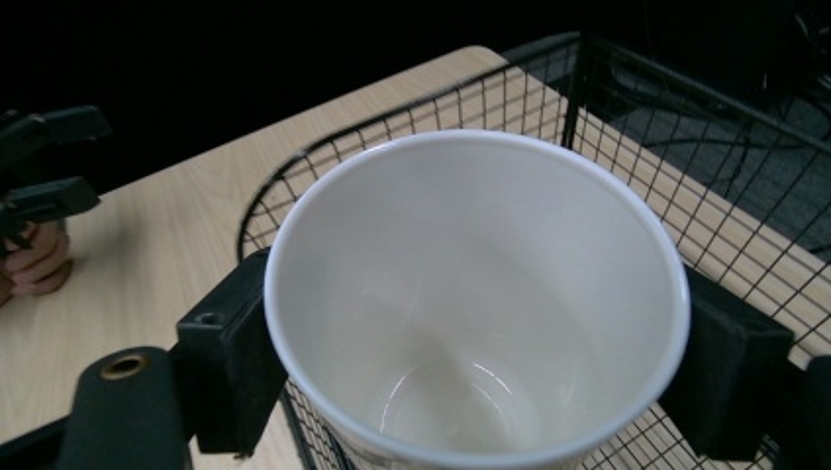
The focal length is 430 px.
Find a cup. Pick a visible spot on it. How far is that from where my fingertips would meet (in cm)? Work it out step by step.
Where the fingertips would meet: pixel (448, 259), depth ~ 11.2 cm
Cup: pixel (471, 294), depth ~ 11.0 cm
Forward = object depth - fingertip depth = 11.0 - 11.2 = -0.2 cm
Right of the fingertips ~ 0.6 cm
Down from the fingertips ~ 0.9 cm
Total distance = sqrt(forward**2 + right**2 + down**2) = sqrt((-0.2)**2 + 0.6**2 + 0.9**2) = 1.1 cm
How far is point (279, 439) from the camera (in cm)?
26.4
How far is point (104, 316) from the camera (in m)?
0.340
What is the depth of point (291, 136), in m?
0.469
